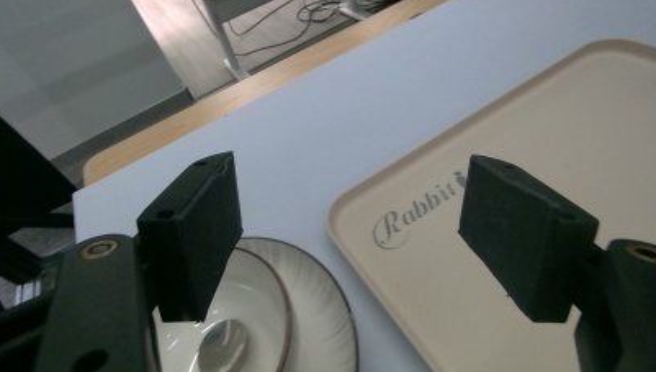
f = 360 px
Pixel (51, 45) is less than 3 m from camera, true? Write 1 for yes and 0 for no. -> 1
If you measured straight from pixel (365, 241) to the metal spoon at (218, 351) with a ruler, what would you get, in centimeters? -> 13.4 cm
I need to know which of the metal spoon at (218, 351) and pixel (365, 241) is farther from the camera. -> pixel (365, 241)
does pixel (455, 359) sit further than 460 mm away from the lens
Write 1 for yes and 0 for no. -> 0
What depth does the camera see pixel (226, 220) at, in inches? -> 3.9 in
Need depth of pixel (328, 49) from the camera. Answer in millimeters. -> 558 mm
